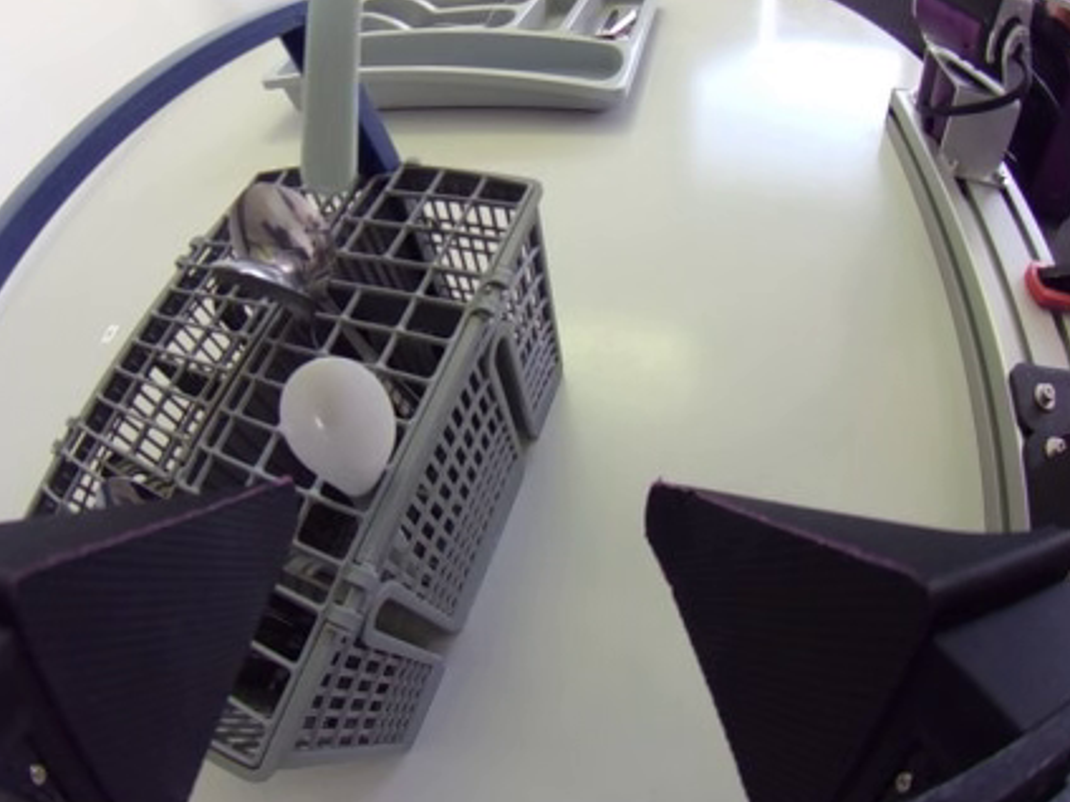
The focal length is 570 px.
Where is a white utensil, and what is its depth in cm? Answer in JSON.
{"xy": [334, 424], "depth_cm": 13.5}
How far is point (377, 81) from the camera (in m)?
0.469
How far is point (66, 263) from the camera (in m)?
0.517
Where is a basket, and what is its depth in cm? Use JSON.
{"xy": [435, 316], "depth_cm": 18.4}
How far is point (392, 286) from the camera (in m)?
0.199
